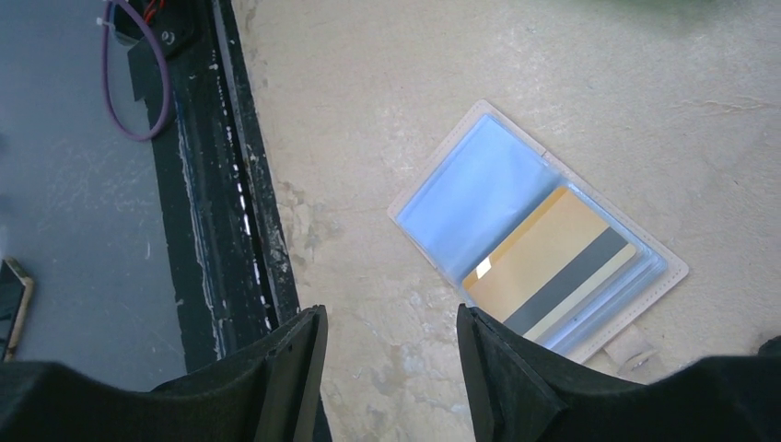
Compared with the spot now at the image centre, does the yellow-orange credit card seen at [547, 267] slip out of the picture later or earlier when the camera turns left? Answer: earlier
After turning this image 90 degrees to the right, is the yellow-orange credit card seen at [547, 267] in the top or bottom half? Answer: bottom
